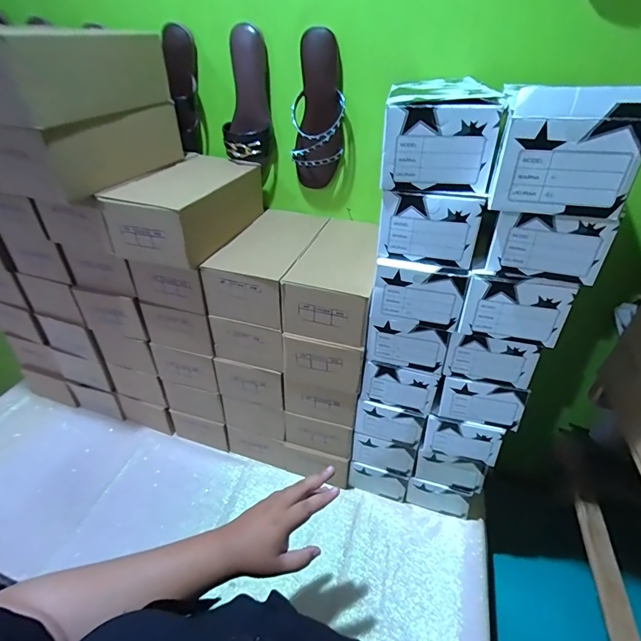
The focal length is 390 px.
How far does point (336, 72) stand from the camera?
649 millimetres

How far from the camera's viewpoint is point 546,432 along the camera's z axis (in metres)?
0.922

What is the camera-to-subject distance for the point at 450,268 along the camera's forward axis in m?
0.496

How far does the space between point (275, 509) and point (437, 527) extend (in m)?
0.446

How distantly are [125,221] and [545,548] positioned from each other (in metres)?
1.106

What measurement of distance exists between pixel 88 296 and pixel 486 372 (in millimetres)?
731

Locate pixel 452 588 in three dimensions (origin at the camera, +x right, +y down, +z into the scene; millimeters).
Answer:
(237, 480, 690)

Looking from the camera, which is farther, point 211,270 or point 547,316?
point 211,270

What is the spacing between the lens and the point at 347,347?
621mm

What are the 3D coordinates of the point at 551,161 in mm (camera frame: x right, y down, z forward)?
(223, -153, 371)

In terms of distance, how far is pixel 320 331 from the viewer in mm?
618

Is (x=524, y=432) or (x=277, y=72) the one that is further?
(x=524, y=432)

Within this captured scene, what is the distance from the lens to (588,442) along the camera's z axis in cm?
85.6

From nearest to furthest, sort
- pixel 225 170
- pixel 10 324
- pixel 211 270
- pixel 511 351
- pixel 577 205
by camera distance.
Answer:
pixel 577 205 < pixel 511 351 < pixel 211 270 < pixel 225 170 < pixel 10 324

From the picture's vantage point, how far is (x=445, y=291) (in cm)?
50.8

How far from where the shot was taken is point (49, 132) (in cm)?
49.0

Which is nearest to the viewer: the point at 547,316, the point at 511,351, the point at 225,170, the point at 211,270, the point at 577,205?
the point at 577,205

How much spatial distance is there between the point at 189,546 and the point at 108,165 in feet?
1.891

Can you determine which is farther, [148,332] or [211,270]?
[148,332]

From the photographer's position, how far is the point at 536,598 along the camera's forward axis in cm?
75.4

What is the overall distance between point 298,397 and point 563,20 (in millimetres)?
710

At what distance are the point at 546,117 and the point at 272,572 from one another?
572 mm

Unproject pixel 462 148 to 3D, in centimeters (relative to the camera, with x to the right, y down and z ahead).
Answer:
(15.5, -18.8, 42.1)
